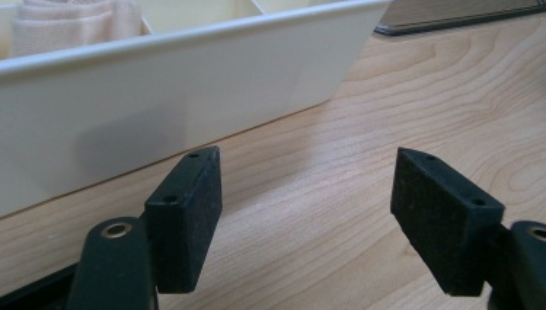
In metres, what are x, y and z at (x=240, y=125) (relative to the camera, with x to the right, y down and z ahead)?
(-0.017, -0.015, 0.166)

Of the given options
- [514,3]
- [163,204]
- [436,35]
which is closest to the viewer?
[163,204]

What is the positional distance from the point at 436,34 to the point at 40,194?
1.033 feet

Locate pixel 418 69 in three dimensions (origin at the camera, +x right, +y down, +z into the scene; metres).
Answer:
(0.115, -0.068, 0.248)

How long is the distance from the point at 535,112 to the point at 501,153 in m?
0.07

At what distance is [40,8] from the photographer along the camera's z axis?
0.11m

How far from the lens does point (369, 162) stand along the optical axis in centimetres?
18.6

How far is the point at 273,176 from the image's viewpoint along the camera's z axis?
0.17 meters

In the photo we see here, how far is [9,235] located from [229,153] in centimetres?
9.8

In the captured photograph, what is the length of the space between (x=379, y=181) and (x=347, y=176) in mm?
20

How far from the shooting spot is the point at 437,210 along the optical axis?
77mm

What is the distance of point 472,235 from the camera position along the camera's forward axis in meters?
0.07

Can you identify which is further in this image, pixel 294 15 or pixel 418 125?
pixel 418 125

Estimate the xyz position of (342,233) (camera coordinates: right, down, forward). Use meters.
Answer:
(0.035, 0.039, 0.158)

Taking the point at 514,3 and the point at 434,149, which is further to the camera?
the point at 514,3

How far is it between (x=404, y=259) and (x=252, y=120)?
0.10m

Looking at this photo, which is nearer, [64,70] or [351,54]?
[64,70]

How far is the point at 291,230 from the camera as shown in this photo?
0.501ft

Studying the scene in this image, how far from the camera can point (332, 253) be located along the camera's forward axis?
0.15m

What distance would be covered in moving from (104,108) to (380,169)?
146 mm

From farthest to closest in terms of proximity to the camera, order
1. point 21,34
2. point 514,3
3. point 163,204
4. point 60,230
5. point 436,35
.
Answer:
point 514,3 > point 436,35 > point 60,230 > point 21,34 > point 163,204

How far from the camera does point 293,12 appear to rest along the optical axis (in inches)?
4.47

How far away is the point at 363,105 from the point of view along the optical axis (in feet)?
0.69
